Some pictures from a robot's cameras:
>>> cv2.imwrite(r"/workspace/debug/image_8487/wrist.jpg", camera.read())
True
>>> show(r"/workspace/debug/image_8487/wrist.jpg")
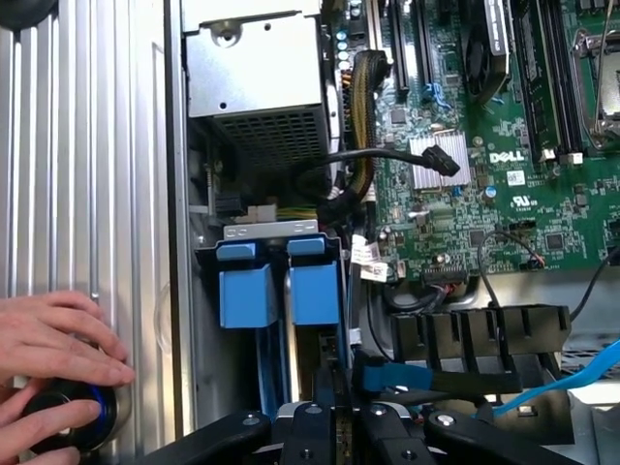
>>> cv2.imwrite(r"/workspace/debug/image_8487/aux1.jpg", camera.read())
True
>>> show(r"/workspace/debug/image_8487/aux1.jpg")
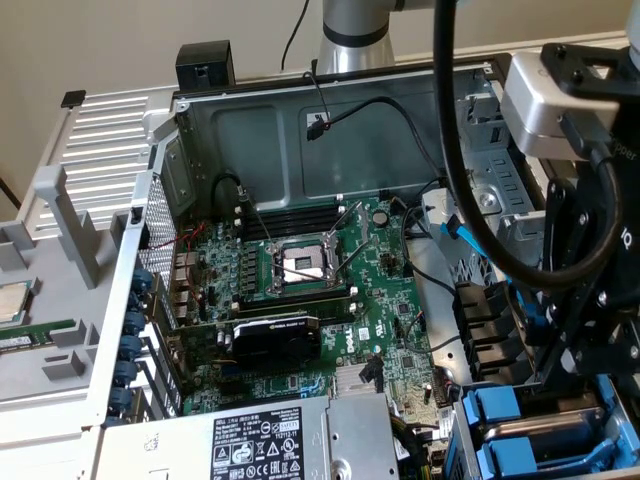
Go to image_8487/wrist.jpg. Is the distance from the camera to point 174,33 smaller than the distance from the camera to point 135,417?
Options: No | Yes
Yes

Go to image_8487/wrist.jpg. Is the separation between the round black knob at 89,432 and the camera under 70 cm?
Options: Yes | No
Yes

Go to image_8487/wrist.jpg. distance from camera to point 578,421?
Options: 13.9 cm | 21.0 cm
21.0 cm

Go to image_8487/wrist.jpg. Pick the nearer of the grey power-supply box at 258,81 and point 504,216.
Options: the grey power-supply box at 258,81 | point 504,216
the grey power-supply box at 258,81

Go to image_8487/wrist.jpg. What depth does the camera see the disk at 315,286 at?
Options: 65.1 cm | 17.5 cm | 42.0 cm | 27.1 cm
17.5 cm

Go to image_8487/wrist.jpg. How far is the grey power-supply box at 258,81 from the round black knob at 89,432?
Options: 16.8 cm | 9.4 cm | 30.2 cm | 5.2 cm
30.2 cm

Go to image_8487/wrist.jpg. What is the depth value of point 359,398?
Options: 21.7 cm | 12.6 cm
12.6 cm

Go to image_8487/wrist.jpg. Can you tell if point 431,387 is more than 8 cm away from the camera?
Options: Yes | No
Yes

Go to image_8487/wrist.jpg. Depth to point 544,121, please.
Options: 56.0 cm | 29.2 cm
29.2 cm

